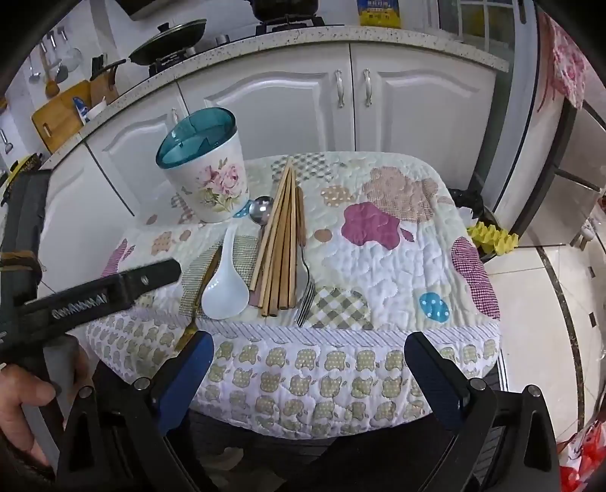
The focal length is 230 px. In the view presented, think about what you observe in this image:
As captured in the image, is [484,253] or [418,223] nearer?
[418,223]

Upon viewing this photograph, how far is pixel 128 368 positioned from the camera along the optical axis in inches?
8.23

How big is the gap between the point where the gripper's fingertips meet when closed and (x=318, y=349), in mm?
82

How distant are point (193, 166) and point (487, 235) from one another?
681mm

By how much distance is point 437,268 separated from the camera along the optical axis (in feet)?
0.749

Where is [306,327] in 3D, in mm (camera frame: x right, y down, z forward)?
(2, 56, 216)

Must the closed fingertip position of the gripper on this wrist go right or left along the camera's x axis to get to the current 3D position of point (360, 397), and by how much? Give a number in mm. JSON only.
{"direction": "right", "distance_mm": 46}

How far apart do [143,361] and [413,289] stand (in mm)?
312

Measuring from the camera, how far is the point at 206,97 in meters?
0.450

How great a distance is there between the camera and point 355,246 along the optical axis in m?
0.262

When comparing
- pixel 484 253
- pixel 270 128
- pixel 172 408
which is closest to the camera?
pixel 172 408

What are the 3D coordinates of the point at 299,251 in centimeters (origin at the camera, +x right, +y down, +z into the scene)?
(-0.7, -2.0, 26.8)

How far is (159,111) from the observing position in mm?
453

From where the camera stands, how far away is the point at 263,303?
0.232m

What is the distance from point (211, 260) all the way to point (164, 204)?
223 mm

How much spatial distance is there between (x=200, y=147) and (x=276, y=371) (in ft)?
1.060

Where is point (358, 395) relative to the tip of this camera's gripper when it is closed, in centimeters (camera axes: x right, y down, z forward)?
(4.4, 7.1, 4.4)

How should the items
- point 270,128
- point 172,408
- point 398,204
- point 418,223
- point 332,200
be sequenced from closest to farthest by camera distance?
point 172,408 → point 418,223 → point 398,204 → point 332,200 → point 270,128

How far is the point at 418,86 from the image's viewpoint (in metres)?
0.414

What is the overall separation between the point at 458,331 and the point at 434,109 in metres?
0.613

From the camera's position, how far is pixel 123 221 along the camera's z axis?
0.720m

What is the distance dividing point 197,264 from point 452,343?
30.5 cm

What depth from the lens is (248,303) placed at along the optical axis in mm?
239

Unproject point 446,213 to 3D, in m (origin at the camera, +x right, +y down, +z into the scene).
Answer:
(0.190, -0.074, 0.266)

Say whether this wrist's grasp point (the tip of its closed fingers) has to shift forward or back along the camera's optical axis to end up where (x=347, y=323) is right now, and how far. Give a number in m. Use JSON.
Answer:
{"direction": "forward", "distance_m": 0.083}

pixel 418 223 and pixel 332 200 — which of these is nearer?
pixel 418 223
